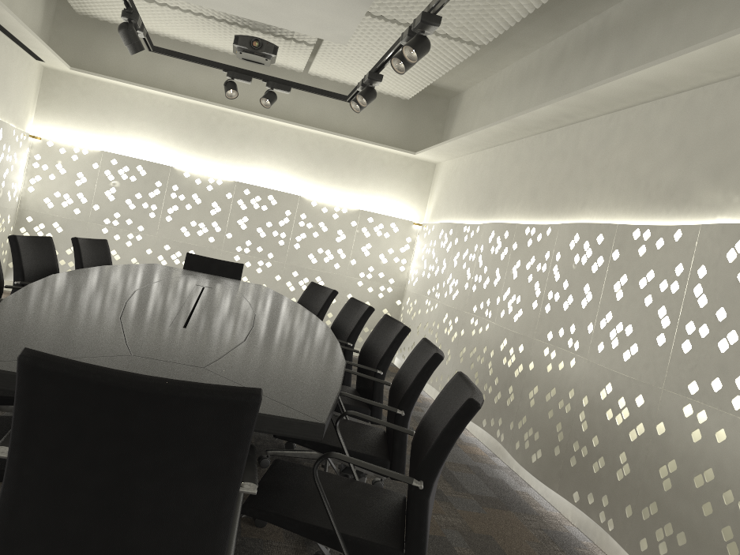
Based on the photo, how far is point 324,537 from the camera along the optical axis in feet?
5.38

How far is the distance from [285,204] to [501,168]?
2244 mm

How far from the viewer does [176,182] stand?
20.8 feet

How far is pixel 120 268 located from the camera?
3.80 m

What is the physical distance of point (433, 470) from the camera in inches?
63.8

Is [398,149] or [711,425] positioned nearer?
[711,425]

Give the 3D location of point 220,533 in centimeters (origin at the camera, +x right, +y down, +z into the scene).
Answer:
(-28, 48, 130)

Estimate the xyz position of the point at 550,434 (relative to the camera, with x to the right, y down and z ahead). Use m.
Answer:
(0.89, 0.78, 3.49)

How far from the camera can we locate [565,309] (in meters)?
3.76

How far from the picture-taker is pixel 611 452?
9.75 feet

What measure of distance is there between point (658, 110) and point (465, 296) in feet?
7.02

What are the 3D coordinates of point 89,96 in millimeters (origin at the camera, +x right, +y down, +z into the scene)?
(-2523, -1628, 6262)

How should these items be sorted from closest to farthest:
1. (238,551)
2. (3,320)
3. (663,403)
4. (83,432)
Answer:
(83,432), (3,320), (238,551), (663,403)

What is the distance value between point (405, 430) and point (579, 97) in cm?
224

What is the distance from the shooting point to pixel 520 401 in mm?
3904

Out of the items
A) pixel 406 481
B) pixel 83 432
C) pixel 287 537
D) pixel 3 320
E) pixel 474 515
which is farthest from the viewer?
pixel 474 515

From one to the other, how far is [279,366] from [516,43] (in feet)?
12.0

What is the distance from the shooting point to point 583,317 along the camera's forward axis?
11.3 ft

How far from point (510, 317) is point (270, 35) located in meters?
2.88

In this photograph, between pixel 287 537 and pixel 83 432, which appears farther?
pixel 287 537

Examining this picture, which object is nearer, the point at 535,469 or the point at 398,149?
the point at 535,469

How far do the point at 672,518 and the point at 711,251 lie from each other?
3.21ft

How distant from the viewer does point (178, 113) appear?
642cm
